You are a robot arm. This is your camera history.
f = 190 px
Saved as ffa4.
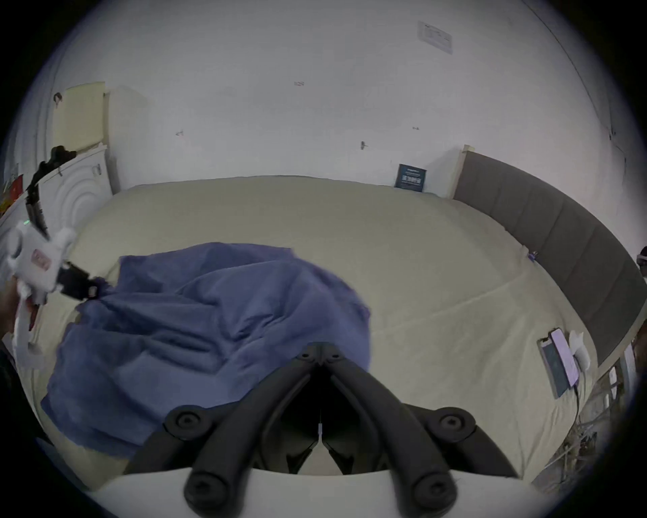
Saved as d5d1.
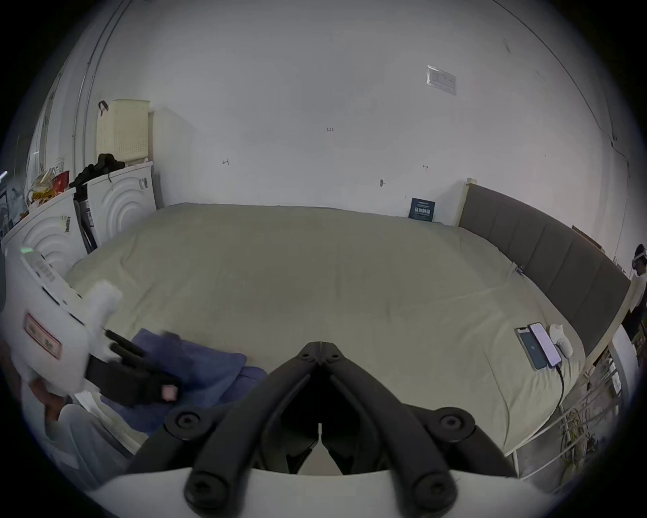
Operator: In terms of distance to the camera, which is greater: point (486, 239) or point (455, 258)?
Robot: point (486, 239)
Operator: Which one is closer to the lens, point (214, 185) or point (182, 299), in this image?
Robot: point (182, 299)
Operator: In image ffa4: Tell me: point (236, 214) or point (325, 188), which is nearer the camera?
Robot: point (236, 214)
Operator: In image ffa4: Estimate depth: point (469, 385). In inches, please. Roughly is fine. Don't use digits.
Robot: six inches
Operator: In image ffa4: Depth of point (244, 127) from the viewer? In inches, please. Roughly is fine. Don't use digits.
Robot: twenty-nine inches
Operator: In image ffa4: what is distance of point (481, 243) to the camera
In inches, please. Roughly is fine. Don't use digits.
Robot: eighteen inches
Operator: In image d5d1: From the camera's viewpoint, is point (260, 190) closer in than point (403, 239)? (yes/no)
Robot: no
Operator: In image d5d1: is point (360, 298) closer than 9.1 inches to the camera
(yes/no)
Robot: no
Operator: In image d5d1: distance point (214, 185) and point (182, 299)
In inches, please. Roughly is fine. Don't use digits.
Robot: forty inches
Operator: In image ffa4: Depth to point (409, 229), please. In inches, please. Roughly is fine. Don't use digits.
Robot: nineteen inches
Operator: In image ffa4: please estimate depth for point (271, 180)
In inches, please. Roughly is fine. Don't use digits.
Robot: thirty inches
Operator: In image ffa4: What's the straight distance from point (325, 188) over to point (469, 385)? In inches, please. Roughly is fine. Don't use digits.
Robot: twenty-nine inches
